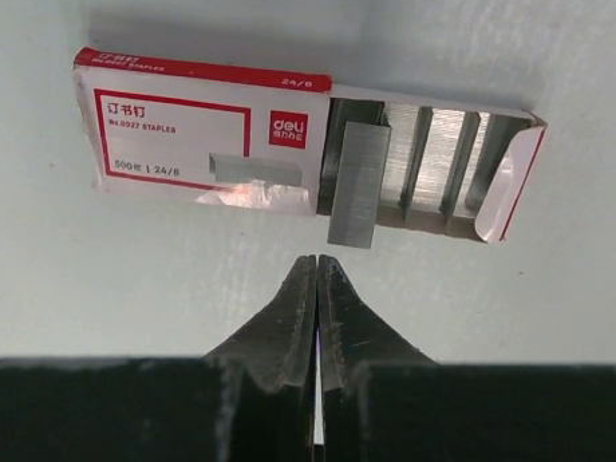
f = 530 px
How far do you reckon the surface at (189, 285) is from the surface at (548, 226), in cm?

12.3 centimetres

camera to the surface at (334, 101) distance pls
Use cm.

13.5 centimetres

please estimate depth for the surface at (216, 23)
Use cm.

13.5 centimetres

Which one is closer to the lens, the surface at (548, 226) or the surface at (42, 291), in this image?

the surface at (548, 226)

how far apart the surface at (68, 197) and the surface at (334, 101)
Use cm.

9.7 centimetres

depth of the surface at (68, 197)
Use cm.

17.5 centimetres

The surface at (216, 23) and the surface at (42, 291): distance, in cm?

13.0 centimetres

Estimate the distance from the camera to the surface at (91, 243). Use cm.

18.6 centimetres

